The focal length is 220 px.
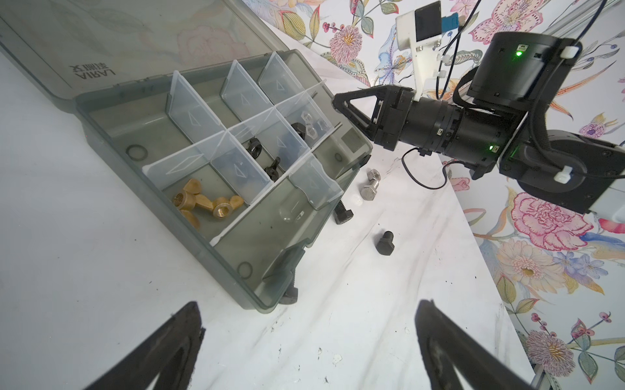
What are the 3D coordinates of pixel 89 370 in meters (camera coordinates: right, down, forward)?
(-0.137, 0.106, 0.137)

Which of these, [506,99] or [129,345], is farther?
[506,99]

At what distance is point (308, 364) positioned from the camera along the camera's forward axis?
21.6 centimetres

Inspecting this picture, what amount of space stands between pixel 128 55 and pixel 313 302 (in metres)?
0.316

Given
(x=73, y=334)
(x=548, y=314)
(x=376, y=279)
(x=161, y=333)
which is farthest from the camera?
(x=548, y=314)

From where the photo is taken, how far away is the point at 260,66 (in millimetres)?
302

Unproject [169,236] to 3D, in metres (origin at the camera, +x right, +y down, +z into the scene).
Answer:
(-0.121, 0.039, 0.189)

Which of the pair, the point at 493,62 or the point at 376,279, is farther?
the point at 376,279

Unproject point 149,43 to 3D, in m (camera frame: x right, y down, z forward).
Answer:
(-0.183, -0.155, 0.250)

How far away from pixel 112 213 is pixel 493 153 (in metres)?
0.372

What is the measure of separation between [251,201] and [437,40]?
26.3cm

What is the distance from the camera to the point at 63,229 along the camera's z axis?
15.4 centimetres

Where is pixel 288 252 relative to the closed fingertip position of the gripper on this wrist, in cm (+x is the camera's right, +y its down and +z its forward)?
(-2.2, 1.1, 13.4)

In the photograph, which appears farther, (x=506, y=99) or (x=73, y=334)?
(x=506, y=99)

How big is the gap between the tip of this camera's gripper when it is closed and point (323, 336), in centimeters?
17.5

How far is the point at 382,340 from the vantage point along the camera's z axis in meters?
0.283

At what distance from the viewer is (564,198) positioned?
214mm

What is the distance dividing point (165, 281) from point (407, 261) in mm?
360

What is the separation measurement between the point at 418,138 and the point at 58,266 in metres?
0.345

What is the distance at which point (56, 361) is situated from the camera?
0.429 ft

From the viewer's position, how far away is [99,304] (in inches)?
5.91

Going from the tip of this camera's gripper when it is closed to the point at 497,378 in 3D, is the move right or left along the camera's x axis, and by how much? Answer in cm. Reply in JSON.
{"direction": "right", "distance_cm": 5.0}

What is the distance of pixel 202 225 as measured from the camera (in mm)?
205

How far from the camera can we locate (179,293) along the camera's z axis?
0.585ft

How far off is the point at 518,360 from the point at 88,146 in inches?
32.06

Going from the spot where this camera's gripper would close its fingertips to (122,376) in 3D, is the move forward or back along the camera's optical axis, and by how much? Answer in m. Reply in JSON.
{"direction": "back", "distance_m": 0.035}

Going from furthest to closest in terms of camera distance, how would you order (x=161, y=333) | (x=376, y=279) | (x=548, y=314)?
(x=548, y=314), (x=376, y=279), (x=161, y=333)
